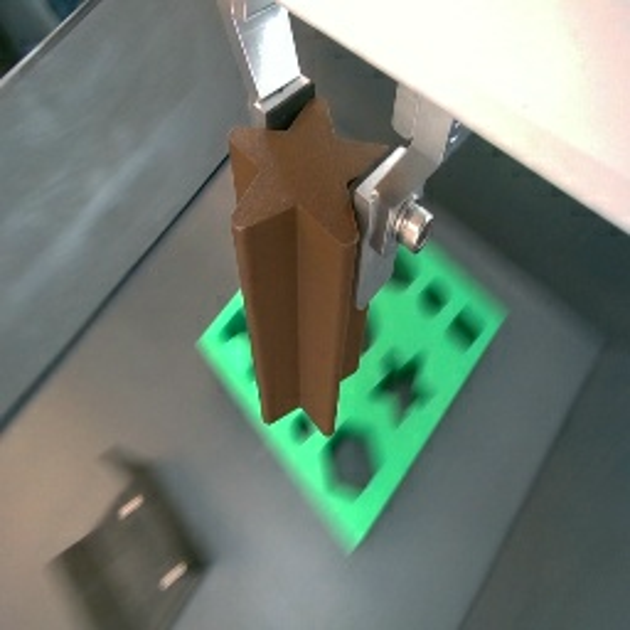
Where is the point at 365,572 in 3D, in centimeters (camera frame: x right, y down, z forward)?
(5.8, 19.4, 38.3)

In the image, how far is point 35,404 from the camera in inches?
19.02

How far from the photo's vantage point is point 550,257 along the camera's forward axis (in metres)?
0.416

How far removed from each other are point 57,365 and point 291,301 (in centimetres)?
49.0

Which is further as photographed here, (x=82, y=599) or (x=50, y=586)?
(x=50, y=586)

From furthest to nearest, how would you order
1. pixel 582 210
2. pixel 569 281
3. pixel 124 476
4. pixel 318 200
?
pixel 124 476, pixel 569 281, pixel 582 210, pixel 318 200

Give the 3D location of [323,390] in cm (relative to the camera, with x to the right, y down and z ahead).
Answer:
(0.6, 2.1, 14.5)

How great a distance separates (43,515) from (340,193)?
19.56 inches

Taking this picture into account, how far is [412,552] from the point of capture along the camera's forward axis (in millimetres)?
383

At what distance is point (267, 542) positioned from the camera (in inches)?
15.83

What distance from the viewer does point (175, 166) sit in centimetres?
53.4

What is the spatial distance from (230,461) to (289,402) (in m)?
0.300

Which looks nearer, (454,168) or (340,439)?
(340,439)

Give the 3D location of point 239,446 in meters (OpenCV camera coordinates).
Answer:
(-0.077, 0.112, 0.436)

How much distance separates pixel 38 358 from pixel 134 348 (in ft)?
0.395

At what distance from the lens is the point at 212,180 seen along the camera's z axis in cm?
55.7

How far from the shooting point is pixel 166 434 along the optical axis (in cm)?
45.1

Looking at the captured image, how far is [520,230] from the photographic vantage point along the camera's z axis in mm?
427

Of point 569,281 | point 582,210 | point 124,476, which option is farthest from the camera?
point 124,476

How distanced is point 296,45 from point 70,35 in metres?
0.285

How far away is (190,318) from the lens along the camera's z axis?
1.618 ft

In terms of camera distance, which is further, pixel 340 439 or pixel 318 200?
pixel 340 439

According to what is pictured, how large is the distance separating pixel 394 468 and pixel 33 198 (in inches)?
19.05
